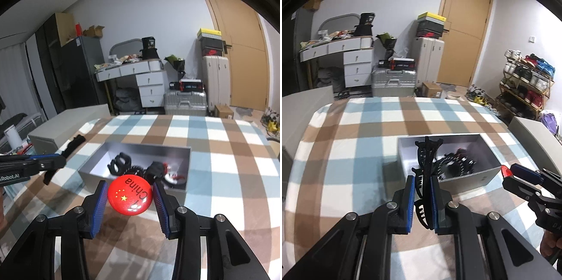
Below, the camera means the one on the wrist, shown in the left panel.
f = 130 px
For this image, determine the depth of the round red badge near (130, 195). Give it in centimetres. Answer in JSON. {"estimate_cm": 11.1}
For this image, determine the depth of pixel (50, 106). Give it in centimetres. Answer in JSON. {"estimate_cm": 244.9}
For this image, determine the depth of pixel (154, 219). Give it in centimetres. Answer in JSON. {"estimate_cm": 17.8}
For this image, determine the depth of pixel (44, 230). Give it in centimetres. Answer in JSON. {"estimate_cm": 4.7}
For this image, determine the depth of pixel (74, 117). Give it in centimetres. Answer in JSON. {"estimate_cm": 59.4}
